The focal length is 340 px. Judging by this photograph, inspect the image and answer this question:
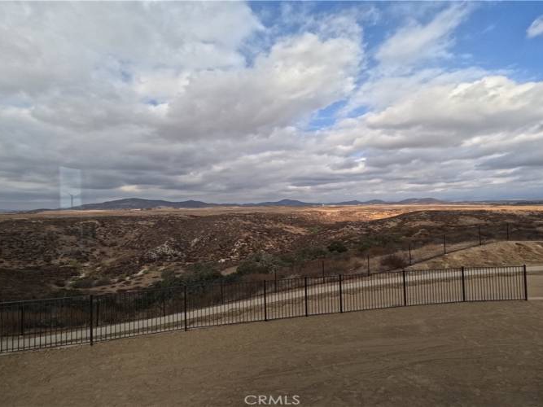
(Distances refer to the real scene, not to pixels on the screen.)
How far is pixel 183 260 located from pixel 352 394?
36.6 metres

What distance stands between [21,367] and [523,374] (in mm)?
12252

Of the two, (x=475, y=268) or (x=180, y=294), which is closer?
(x=475, y=268)

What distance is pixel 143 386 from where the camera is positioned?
7.59m

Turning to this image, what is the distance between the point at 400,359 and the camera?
834cm

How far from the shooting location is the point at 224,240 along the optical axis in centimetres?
5018

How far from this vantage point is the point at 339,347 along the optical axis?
9395 mm

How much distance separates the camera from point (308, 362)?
839 centimetres

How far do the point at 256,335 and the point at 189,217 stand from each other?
232 ft

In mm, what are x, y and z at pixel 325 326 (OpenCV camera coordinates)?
(1827, 4195, 11529)

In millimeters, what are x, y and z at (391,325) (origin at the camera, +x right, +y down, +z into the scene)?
(3990, 4067, 11281)

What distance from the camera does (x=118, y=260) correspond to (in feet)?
136

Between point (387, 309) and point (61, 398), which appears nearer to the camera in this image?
point (61, 398)

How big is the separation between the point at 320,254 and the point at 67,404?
26709mm

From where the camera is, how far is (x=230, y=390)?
7.15 meters

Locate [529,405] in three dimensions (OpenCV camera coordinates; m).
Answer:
(4.68, 3.67, 6.08)

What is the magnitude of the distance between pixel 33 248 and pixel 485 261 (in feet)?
157

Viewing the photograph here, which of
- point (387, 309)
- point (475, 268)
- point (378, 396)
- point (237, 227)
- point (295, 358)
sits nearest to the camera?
point (378, 396)

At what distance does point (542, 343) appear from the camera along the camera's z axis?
9002 mm

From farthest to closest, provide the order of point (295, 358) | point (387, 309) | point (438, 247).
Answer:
point (438, 247), point (387, 309), point (295, 358)

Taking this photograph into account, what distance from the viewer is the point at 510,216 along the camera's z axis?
64.1 meters

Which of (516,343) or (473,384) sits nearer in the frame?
(473,384)

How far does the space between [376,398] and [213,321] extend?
8.18 metres
